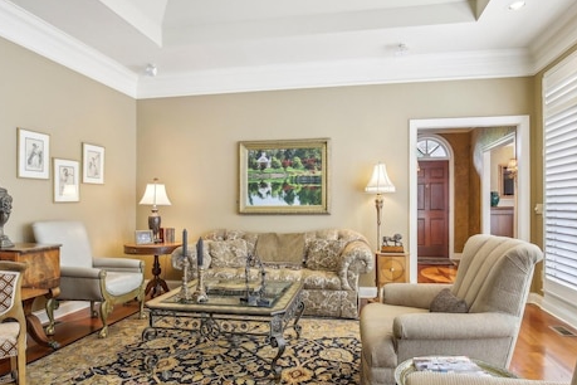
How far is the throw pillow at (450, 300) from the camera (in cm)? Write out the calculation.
Edge pixels: (429, 306), (468, 307)
True size ≈ 24.1 cm
Apparent size = √((468 − 429)² + (307 − 306)²) = 39 px
Focal length ≈ 390 px
Distance from the camera = focal length × true size / apparent size = 390 × 24.1 / 39 = 241.0 cm
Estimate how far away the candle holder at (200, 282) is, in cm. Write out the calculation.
Edge pixels: (200, 266), (200, 303)
True size ≈ 28.0 cm
Apparent size = 303 − 266 = 37 px
Distance from the camera = focal length × true size / apparent size = 390 × 28.0 / 37 = 295.1 cm
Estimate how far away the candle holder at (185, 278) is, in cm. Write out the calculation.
Edge pixels: (187, 256), (184, 302)
True size ≈ 36.0 cm
Apparent size = √((187 − 184)² + (302 − 256)²) = 46 px
Distance from the camera = focal length × true size / apparent size = 390 × 36.0 / 46 = 305.2 cm
